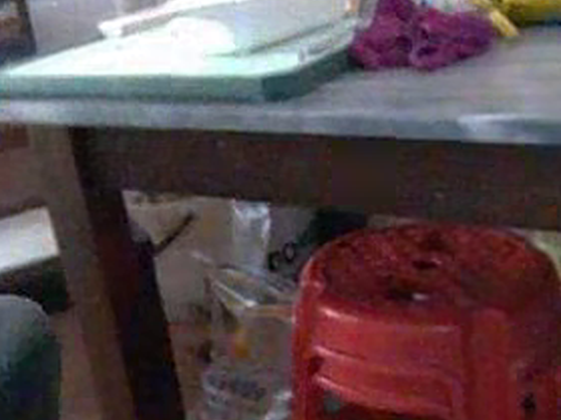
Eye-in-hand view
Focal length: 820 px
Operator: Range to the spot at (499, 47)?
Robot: Close to 81.3 cm.
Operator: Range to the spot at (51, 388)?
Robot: Close to 9.3 cm.
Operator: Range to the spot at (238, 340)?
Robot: Close to 122.2 cm.
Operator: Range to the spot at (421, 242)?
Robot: Close to 100.6 cm.
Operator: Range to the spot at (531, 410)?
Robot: Close to 104.2 cm.
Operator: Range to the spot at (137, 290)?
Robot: Close to 97.0 cm.
